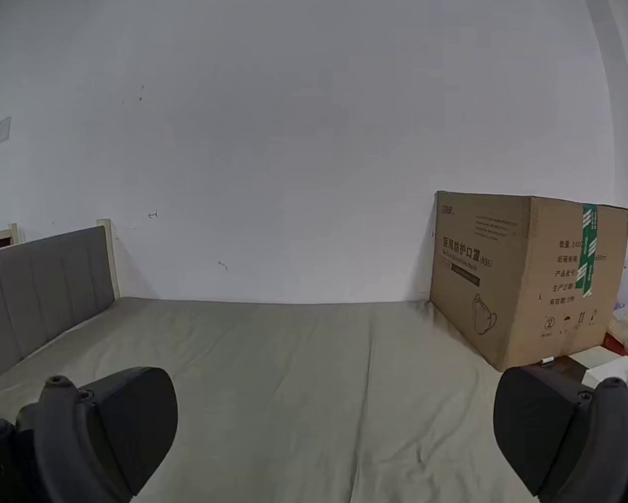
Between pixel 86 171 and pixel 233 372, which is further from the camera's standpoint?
pixel 86 171

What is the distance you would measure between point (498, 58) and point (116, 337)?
200.5 cm

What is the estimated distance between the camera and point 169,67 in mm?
1011

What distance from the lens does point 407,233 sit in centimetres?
118.1

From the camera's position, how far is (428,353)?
0.79 m

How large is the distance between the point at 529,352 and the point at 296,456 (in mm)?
688

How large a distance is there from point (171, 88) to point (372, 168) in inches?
37.99

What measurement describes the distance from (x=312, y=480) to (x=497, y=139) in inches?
56.01

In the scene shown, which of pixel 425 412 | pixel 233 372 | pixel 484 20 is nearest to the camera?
pixel 425 412

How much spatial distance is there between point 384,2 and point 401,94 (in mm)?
472

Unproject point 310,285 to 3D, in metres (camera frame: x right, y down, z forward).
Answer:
(-0.016, 0.147, 1.220)

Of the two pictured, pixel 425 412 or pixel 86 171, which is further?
pixel 86 171

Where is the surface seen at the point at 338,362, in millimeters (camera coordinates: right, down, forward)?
(65, 316, 771)

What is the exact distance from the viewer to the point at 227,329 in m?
0.96

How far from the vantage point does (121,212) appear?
1.15 m

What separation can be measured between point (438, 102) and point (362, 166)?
457mm

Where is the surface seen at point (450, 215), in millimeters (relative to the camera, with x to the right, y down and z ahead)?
(536, -137, 1031)

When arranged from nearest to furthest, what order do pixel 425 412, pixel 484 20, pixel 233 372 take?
1. pixel 425 412
2. pixel 233 372
3. pixel 484 20

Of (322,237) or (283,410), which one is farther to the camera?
(322,237)

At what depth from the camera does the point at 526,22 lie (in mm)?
881

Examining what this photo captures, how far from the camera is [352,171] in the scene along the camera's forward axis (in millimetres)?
1123

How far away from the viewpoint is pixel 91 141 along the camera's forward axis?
42.19 inches

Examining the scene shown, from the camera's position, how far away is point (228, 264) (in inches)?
47.22
